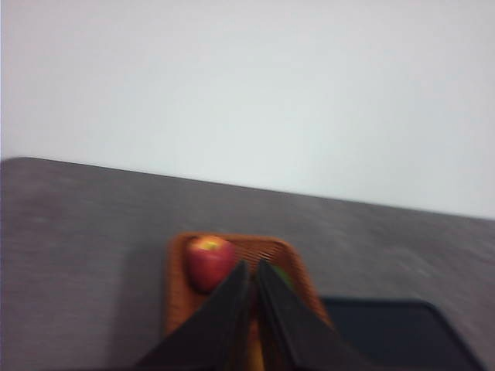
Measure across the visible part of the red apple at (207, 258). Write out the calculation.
Physical size ≈ 7.2 cm
Endpoints: (188, 279), (225, 240)
Apparent size = sqrt((225 - 188)^2 + (279 - 240)^2) = 54 px
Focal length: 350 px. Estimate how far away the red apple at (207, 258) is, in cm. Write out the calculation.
Depth = focal length * physical size / apparent size = 350 * 7.2 / 54 = 46.7 cm
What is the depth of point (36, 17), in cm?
59.2
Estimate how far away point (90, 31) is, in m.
0.617
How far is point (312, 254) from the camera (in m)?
0.663
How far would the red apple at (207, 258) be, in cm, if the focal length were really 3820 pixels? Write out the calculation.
Depth = focal length * physical size / apparent size = 3820 * 7.2 / 54 = 509.3 cm
